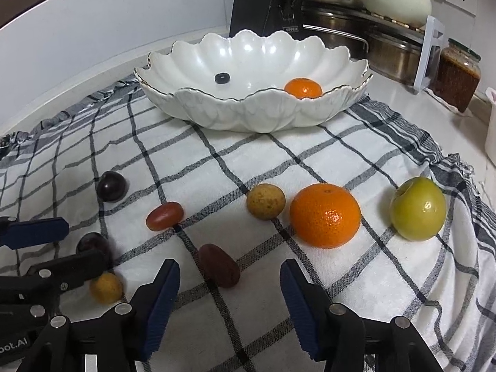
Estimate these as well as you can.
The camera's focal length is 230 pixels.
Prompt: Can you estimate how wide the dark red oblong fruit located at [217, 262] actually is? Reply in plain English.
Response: A grasp on the dark red oblong fruit located at [217, 262] requires a jaw opening of about 2.0 centimetres.

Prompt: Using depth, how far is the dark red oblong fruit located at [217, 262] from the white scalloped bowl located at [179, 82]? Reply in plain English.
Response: The dark red oblong fruit located at [217, 262] and the white scalloped bowl located at [179, 82] are 26.4 centimetres apart.

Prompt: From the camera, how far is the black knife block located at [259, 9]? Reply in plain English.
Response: The black knife block located at [259, 9] sits 31.9 centimetres from the camera.

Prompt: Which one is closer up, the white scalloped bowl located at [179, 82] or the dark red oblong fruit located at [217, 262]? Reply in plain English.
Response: In this photo, of the white scalloped bowl located at [179, 82] and the dark red oblong fruit located at [217, 262], the one closer to the camera is the dark red oblong fruit.

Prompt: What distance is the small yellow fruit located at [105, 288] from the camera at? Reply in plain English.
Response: Seen from the camera, the small yellow fruit located at [105, 288] lies at a depth of 12.7 centimetres.

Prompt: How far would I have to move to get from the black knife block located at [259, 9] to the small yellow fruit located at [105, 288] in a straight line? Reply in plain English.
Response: In the real scene, the black knife block located at [259, 9] and the small yellow fruit located at [105, 288] are separated by 46.9 centimetres, point to point.

